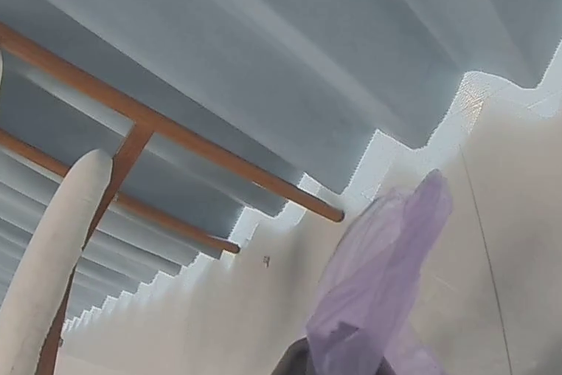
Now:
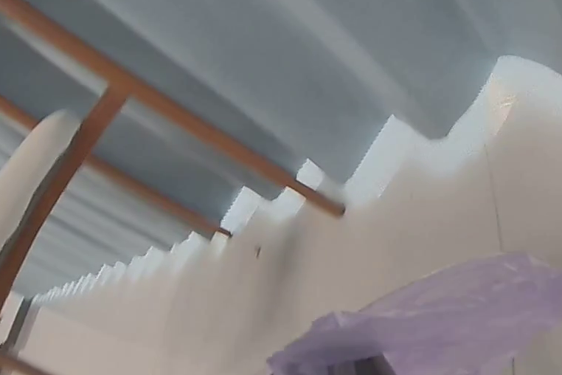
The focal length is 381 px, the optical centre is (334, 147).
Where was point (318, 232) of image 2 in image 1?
[321, 237]
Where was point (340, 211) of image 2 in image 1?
[339, 216]
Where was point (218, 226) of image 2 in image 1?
[227, 243]
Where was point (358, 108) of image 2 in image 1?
[348, 125]
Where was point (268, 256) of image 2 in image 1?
[277, 264]
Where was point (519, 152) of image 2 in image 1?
[489, 150]
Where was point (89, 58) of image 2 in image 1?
[115, 101]
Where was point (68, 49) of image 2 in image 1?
[96, 95]
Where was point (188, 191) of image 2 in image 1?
[197, 213]
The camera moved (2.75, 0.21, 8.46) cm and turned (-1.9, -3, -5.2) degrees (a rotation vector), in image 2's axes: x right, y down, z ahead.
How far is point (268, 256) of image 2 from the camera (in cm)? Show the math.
Match in image 1: (277, 264)
Lens distortion: small
Without the rotation = (277, 264) rotated by (1.9, 3, 5.2) degrees = (288, 245)
Disparity in x = 288 - 268 = 20 px
Pixels from centre = 288 - 334 = -46 px
Depth = (focal length * move right - pixels from centre * move ahead) / disparity = (381 * 2.75 - (-46) * 8.46) / 20 = (1047.75 - (-389.16)) / 20 = 1436.91 / 20 = 71.8 cm
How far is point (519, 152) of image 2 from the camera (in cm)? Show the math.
Match in image 1: (489, 150)
Lens distortion: too large to triangulate
Depth by eye ~ 46.7 cm
